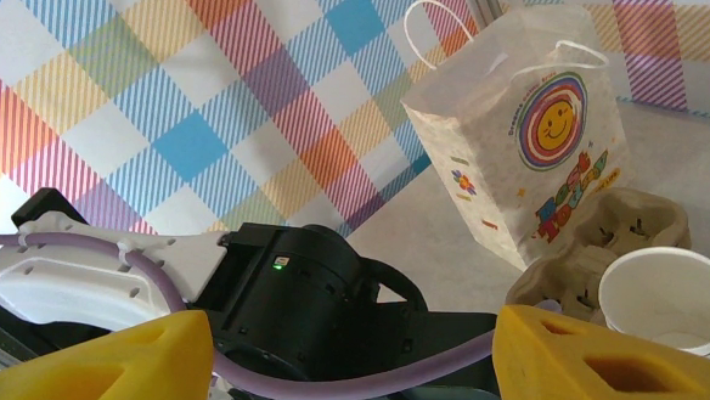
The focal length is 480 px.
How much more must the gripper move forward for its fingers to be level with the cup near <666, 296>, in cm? 20.4
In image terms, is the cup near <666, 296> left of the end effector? no
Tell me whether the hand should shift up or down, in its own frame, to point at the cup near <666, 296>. down
